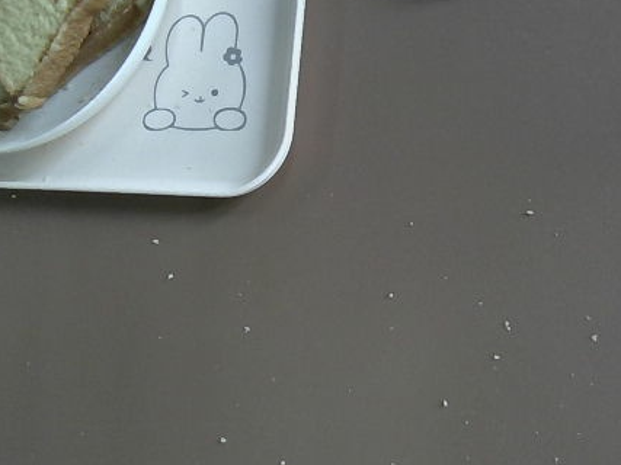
Input: How far back from the lens is point <236, 188>?
Output: 0.340 metres
Input: From where the camera sits, does point <263, 82> lie nearer than point <598, 445>?
Output: nope
Input: Point <263, 82> to point <341, 305>, how far?
Output: 0.121 metres
Input: what depth is point <341, 305> at
Output: 0.319 metres
Input: Work out how far point <464, 175> is from the camera's viewpoint.
Output: 0.307 metres
